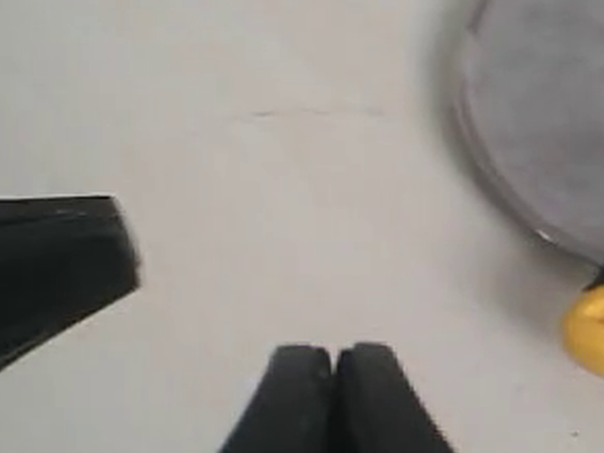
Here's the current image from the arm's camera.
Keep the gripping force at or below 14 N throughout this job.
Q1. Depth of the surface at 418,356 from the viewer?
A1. 434 millimeters

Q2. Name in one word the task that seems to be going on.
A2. Reaching

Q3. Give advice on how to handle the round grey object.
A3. Grip it gently by its rim and keep it level while lifting.

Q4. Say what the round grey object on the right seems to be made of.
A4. It looks like metal or hard plastic, though the blur makes it hard to be sure.

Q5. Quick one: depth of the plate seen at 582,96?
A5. 466 millimeters

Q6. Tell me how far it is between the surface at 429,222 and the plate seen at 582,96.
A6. 92 millimeters

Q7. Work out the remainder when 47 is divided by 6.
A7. The remainder is 5

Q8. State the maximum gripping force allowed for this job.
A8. 14 N

